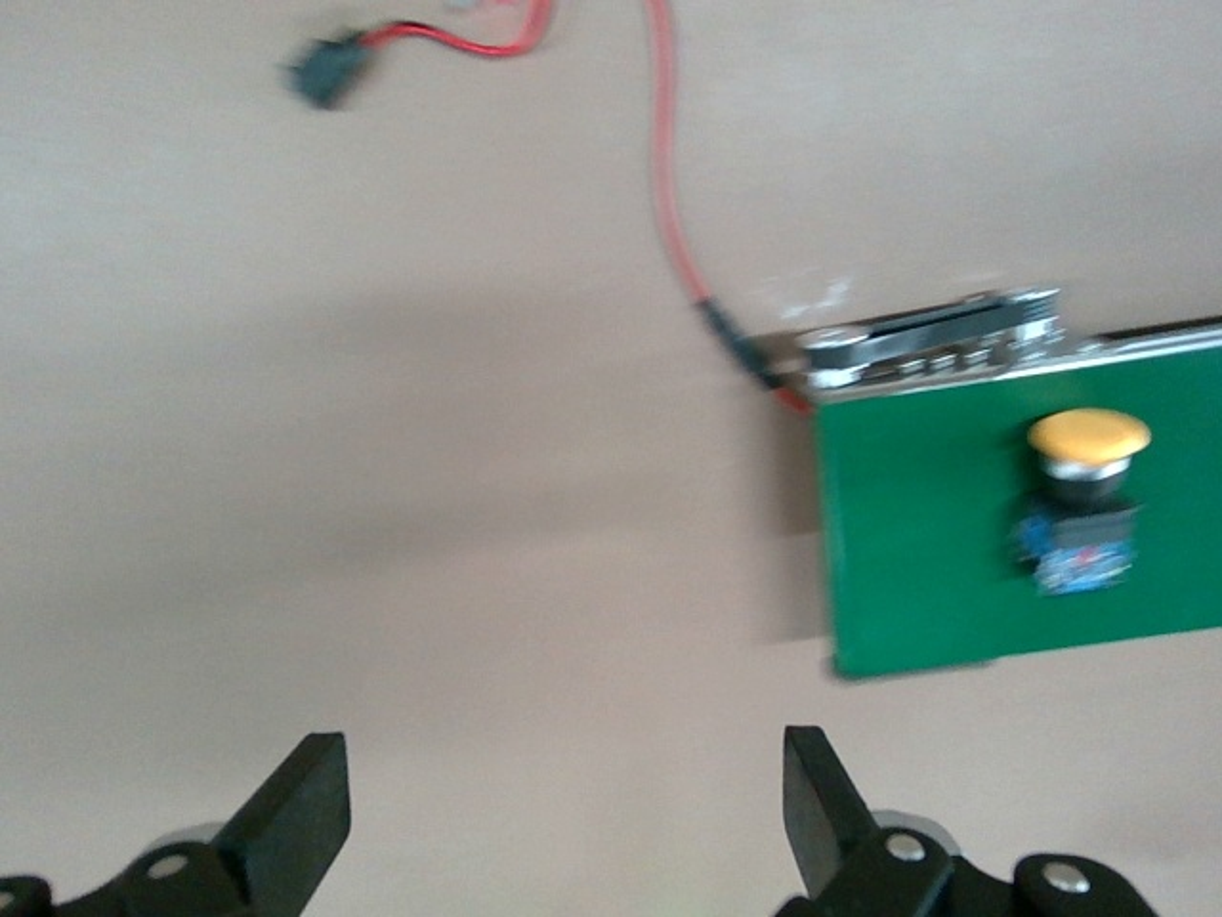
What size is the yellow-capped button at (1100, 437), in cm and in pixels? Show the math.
Physical span ≈ 5.5 cm
Opposite edges: (1028, 437), (1150, 437)
Span in the image = 1150 − 1028 = 122 px
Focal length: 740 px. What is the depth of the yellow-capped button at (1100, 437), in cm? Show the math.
Depth = focal length × physical span / span in the image = 740 × 5.5 / 122 = 33.4 cm
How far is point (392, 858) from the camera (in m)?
0.510
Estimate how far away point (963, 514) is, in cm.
34.3
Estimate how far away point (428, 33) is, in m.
0.331
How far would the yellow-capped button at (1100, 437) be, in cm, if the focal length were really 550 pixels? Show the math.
Depth = focal length × physical span / span in the image = 550 × 5.5 / 122 = 24.8 cm
